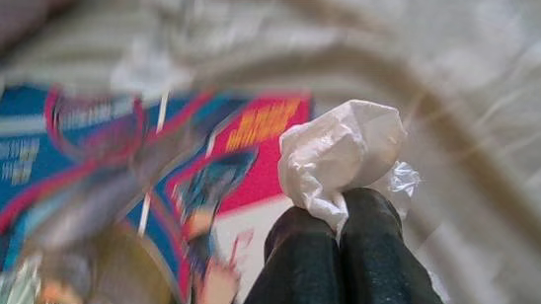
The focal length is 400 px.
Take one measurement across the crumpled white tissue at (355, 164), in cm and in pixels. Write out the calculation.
True size ≈ 3.0 cm
Endpoints: (282, 186), (400, 151)
Size in pixels = √((400 − 282)² + (186 − 151)²) = 123 px
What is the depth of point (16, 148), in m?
0.180
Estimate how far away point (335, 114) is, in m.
0.092
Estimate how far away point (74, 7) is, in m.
0.236
